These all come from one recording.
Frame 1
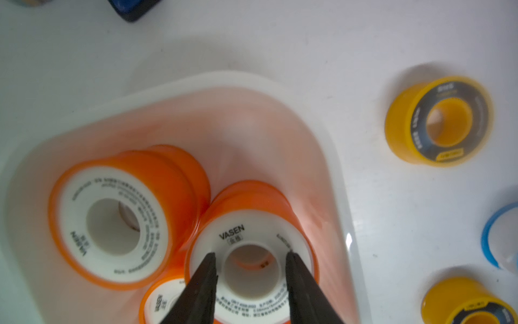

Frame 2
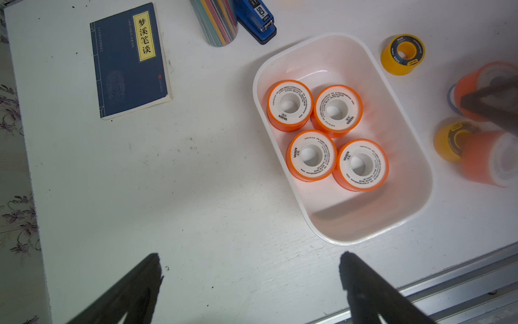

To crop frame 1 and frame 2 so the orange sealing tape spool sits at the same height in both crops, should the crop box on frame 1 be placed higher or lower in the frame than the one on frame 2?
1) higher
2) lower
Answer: 2
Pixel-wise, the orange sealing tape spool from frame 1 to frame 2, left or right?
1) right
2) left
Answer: 1
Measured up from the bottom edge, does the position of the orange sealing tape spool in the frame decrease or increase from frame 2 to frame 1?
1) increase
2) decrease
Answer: 2
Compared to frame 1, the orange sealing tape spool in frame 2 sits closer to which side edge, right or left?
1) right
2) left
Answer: 1
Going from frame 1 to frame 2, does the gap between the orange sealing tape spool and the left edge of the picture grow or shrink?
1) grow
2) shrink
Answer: 1
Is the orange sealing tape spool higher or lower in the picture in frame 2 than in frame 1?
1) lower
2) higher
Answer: 2
